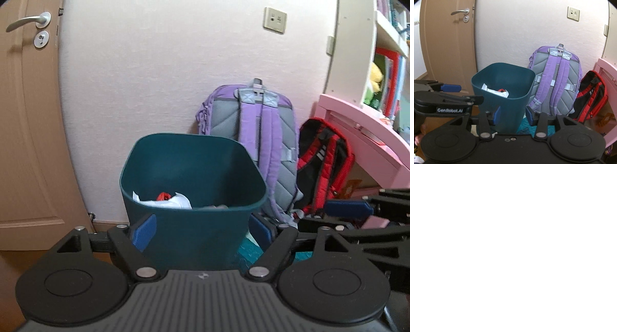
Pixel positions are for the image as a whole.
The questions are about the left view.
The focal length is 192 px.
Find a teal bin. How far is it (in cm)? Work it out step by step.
Pixel: (190, 224)
Edges: (123, 201), (263, 202)
Apparent size = √((263 - 123)² + (202 - 201)²) = 140 px
Real size ≈ 18.3 cm
Depth = focal length · real size / apparent size = 192 · 18.3 / 140 = 25.1 cm
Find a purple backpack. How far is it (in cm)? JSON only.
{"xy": [259, 122], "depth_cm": 53.5}
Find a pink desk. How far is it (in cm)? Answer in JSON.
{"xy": [358, 122], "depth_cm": 42.8}
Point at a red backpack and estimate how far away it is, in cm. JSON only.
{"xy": [325, 163], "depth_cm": 53.4}
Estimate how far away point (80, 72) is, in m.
0.462
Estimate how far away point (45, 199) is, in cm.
55.2
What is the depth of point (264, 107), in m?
0.520
